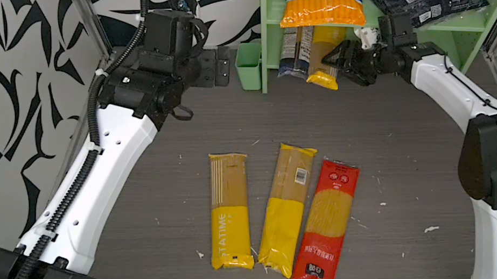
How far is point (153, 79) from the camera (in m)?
0.502
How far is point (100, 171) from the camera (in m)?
0.446
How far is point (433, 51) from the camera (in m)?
0.735
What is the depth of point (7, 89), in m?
0.847
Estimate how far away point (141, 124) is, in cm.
47.9
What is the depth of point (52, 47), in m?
1.011
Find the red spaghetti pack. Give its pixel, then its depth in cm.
(320, 254), 82.1 cm
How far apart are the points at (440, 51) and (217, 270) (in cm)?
60.5
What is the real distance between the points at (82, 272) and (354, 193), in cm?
62.3
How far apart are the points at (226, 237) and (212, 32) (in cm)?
62.4
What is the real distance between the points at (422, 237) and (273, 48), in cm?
55.7
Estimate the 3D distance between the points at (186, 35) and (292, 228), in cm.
49.8
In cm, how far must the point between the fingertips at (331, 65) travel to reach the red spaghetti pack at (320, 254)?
42.1
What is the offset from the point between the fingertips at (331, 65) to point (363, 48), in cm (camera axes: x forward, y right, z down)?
-7.6, 6.2, -3.2
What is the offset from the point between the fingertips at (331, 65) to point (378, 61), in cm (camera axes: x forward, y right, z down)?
-11.7, 8.5, -0.2
